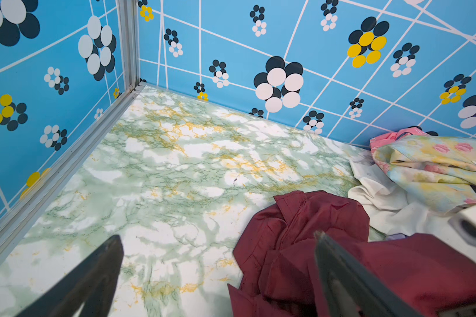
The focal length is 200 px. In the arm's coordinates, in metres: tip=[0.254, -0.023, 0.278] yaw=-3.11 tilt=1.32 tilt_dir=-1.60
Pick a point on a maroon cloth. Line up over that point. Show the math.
Maroon cloth: at (271, 237)
Going straight down, the gripper lands: below the picture
Gap right in the picture ≈ 0.164 m
Gap up in the picture ≈ 0.114 m
Picture right, in the arm's axes = (cos(yaw), sin(yaw)) = (cos(-3.11), sin(-3.11)) = (-1.000, -0.032)
Picture up, in the arm's axes = (-sin(yaw), cos(yaw)) = (0.032, -1.000)
Move = gap right * picture right + gap up * picture up = 0.164 * (-1.000, -0.032) + 0.114 * (0.032, -1.000) = (-0.160, -0.119) m
Goal = tip + move = (0.254, -0.023) + (-0.160, -0.119) = (0.094, -0.142) m
Length of the move = sqrt((-0.160)^2 + (-0.119)^2) = 0.199 m
Already lined up (within 0.02 m)? 0.199 >= 0.02, so no
